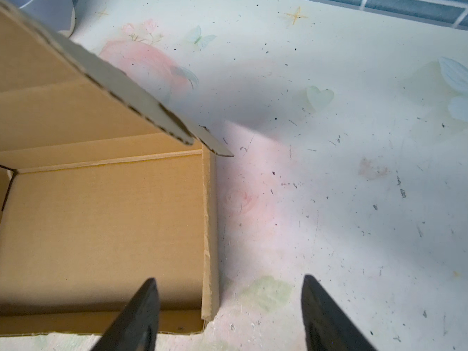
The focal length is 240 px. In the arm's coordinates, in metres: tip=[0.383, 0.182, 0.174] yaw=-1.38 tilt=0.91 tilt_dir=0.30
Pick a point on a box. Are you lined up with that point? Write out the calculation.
Box: at (80, 211)
Going straight down, the gripper lands at: (245, 276)
Offset right in the image ≈ -0.199 m
Offset up in the image ≈ 0.064 m
Image right, in the arm's axes = (cos(yaw), sin(yaw)) = (cos(-1.38), sin(-1.38)) = (0.190, -0.982)
Image up, in the arm's axes = (-sin(yaw), cos(yaw)) = (0.982, 0.190)
Move = offset right × image right + offset up × image up = -0.199 × (0.190, -0.982) + 0.064 × (0.982, 0.190) = (0.025, 0.208) m
New position = tip + move = (0.383, 0.182) + (0.025, 0.208) = (0.408, 0.390) m
Length of the move = √(0.025² + 0.208²) = 0.209 m
Lined up (within 0.02 m)? 0.209 ≥ 0.02, so no
